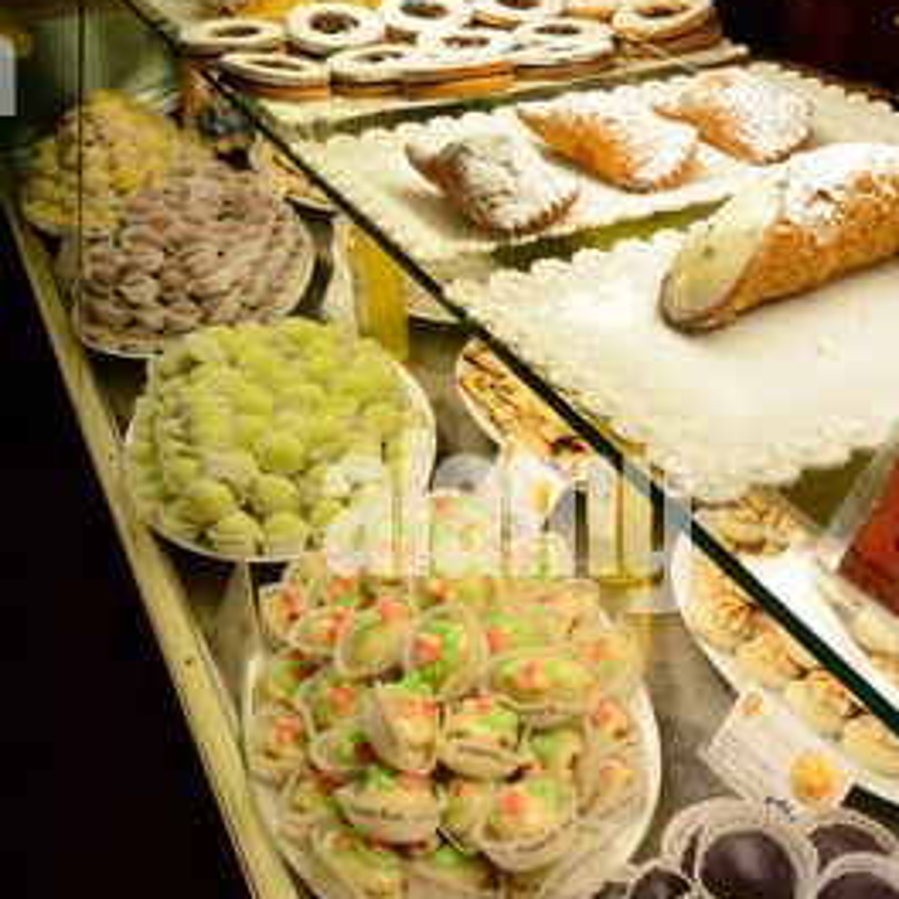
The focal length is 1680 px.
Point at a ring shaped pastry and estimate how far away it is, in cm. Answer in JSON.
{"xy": [277, 73], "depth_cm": 118.9}
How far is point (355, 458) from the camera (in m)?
1.412
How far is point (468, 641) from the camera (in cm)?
114.2
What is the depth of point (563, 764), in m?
1.106
